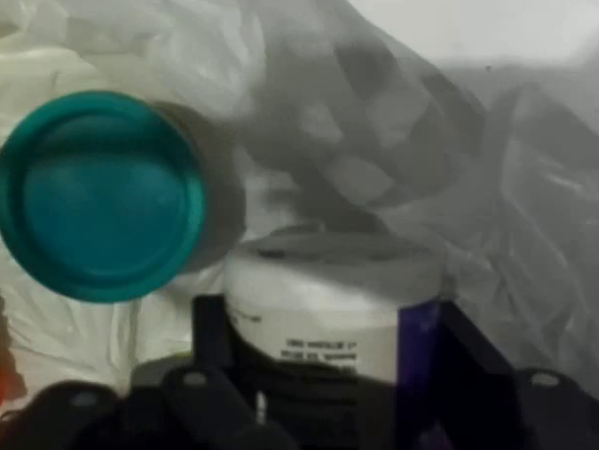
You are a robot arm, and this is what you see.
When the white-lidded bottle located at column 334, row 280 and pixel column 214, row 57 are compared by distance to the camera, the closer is the white-lidded bottle located at column 334, row 280.
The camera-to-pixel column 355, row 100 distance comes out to 180 mm.
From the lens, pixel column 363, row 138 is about 186 mm away.
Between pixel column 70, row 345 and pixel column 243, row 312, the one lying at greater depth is pixel column 70, row 345.
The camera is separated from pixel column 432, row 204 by 188 mm.
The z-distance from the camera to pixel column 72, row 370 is 232 mm.
